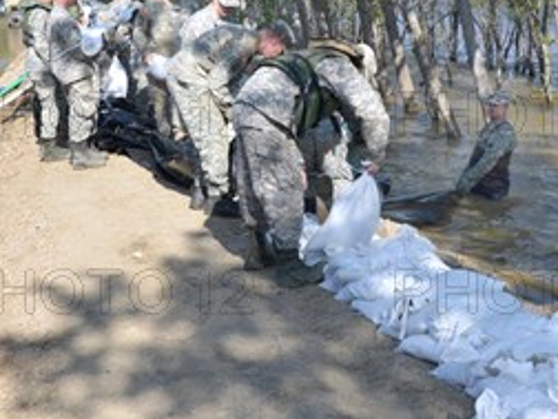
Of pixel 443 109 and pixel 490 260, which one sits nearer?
pixel 490 260

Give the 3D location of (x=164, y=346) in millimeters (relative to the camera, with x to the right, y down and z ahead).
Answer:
(-626, 749, 5047)

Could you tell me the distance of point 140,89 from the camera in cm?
1208

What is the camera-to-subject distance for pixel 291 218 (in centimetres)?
590

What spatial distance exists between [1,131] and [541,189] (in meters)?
7.61

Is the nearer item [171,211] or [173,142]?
[171,211]

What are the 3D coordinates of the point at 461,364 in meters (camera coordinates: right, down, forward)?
(0.85, 0.73, 4.55)

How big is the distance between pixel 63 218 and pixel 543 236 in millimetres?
4674

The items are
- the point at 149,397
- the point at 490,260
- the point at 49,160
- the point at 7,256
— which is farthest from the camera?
the point at 49,160

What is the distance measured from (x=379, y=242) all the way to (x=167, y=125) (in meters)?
4.82

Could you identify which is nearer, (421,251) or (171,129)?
(421,251)

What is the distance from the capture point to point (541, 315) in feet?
17.0

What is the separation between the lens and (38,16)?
9190 millimetres

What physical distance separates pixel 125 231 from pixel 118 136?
3.15m

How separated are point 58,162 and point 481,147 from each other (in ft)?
14.4

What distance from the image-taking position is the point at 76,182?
8.90m

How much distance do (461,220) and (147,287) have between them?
4.45 metres

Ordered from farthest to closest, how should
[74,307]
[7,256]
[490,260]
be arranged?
[490,260], [7,256], [74,307]

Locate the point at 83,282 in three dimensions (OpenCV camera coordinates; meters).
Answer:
(-1.32, 0.49, 6.17)

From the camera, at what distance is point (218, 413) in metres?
4.30

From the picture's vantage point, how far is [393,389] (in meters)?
4.52

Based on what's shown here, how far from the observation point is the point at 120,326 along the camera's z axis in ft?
17.6

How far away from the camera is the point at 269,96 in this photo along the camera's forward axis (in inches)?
225
